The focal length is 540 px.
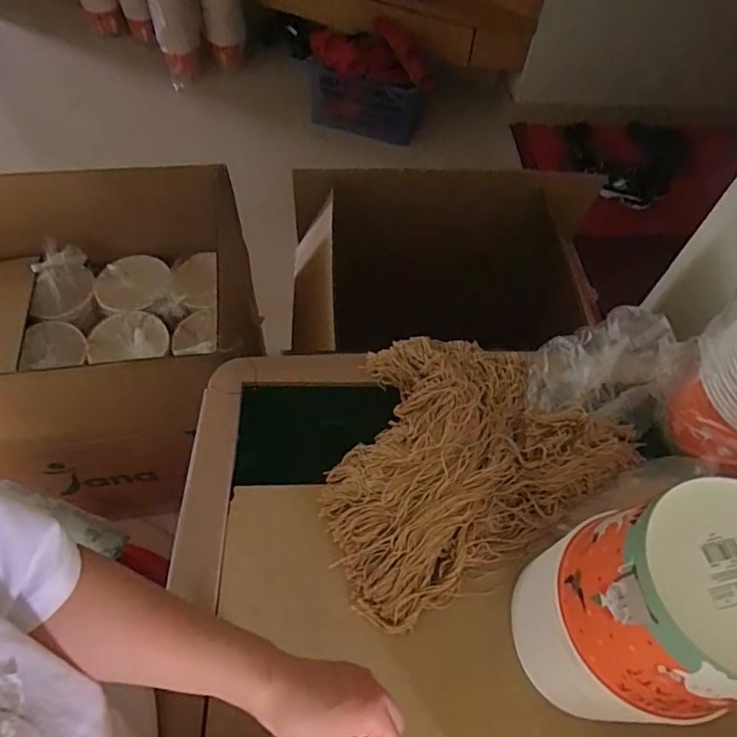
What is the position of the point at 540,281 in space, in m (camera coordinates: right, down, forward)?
(0.394, -0.200, 1.236)

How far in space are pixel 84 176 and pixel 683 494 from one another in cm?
118.1

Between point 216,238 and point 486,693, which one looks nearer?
point 486,693

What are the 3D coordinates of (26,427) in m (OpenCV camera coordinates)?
(-0.620, 0.106, 0.979)

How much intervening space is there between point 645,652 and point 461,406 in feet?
1.084

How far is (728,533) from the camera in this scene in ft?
1.220

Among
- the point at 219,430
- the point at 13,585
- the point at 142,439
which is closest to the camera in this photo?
the point at 13,585

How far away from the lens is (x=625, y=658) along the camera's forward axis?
0.388 m

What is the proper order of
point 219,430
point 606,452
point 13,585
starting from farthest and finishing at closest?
point 219,430, point 606,452, point 13,585

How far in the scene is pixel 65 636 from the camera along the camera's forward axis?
0.358 meters

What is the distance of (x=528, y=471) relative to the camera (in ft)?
2.068

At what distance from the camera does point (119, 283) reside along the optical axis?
1246 mm

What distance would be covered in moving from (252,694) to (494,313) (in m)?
1.079

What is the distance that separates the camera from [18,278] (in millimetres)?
1339

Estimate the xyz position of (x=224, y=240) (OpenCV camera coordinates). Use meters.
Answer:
(-0.332, -0.296, 1.250)

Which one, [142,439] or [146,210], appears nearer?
[142,439]

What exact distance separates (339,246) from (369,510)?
0.774 m

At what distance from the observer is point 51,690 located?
0.318 meters

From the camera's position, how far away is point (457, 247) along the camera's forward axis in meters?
1.224

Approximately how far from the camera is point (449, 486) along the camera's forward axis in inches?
23.67

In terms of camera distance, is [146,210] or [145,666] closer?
[145,666]

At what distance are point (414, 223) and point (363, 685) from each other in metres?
0.974

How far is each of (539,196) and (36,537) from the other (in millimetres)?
1045
